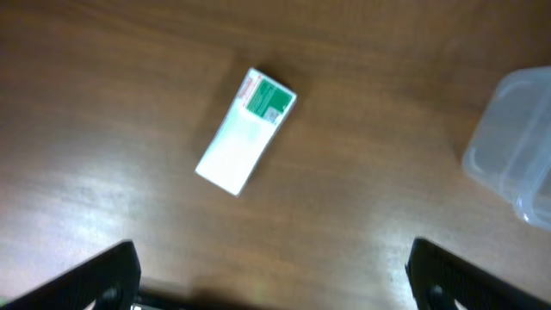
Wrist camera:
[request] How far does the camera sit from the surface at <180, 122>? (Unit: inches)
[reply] 12.4 inches or so.
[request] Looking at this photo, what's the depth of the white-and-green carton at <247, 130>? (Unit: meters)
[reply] Depth: 0.281 meters.
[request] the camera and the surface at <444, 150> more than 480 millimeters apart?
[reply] No
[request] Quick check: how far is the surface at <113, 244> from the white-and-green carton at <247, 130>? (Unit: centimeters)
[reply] About 23.7 centimeters.
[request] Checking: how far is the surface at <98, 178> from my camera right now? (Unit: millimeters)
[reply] It's roughly 334 millimeters from the lens.
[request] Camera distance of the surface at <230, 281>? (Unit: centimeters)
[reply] About 35.5 centimeters from the camera.
